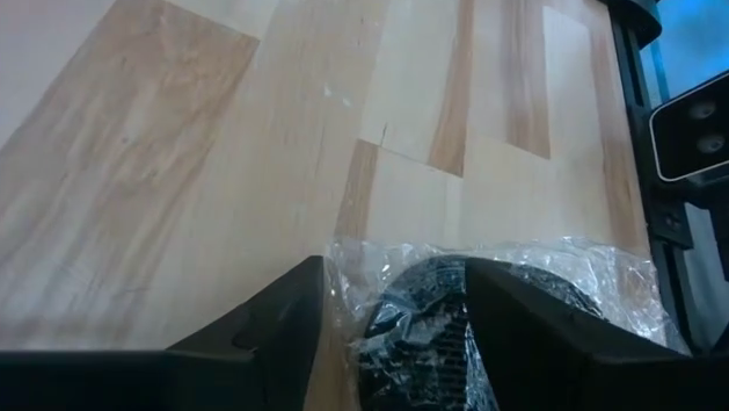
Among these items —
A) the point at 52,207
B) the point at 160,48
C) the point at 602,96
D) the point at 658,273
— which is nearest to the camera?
the point at 52,207

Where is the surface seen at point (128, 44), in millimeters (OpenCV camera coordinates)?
(-67, -45, 105)

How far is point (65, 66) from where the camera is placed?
9.7 centimetres

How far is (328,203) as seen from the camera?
0.110 metres

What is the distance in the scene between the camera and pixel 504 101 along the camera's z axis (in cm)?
15.2

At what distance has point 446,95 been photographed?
142mm

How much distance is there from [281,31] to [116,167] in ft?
0.220

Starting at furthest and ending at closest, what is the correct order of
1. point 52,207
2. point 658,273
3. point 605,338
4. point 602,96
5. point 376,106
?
point 602,96
point 658,273
point 376,106
point 52,207
point 605,338

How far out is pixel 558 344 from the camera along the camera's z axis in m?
0.063

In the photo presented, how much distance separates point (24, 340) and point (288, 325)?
0.056 metres

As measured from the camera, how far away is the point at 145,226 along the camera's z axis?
0.091 m

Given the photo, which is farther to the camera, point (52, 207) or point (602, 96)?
point (602, 96)

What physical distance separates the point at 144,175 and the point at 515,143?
12.6 centimetres

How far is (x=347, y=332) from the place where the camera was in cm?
10.1

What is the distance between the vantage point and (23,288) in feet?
0.259

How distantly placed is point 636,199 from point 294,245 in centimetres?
14.9

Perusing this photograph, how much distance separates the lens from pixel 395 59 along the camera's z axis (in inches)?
5.46

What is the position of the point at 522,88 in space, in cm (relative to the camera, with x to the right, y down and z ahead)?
(6.7, -4.9, 15.9)

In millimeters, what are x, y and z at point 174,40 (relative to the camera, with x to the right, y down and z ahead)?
(-56, -49, 111)

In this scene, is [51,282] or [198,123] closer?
[51,282]

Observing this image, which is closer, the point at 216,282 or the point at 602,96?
the point at 216,282

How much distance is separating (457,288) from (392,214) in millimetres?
29

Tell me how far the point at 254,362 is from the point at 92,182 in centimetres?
6.8
